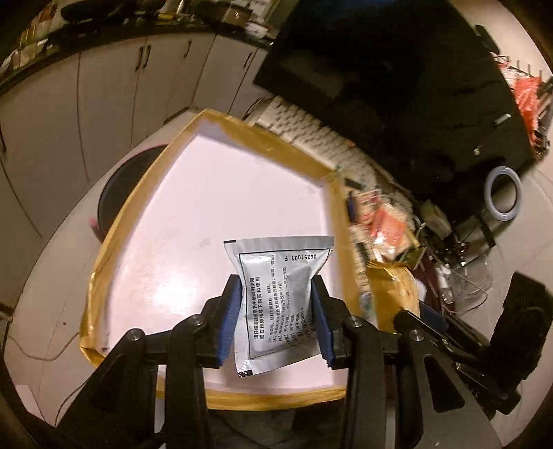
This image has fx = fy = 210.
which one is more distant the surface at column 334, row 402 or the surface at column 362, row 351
The surface at column 334, row 402.

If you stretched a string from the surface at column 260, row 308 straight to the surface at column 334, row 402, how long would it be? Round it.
Roughly 16 cm.

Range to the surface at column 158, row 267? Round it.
Roughly 16 cm.

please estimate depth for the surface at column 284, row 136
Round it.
Roughly 34 cm.

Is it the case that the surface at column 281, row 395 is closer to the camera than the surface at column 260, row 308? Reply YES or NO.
NO.

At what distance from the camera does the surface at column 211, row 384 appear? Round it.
Roughly 13 cm.

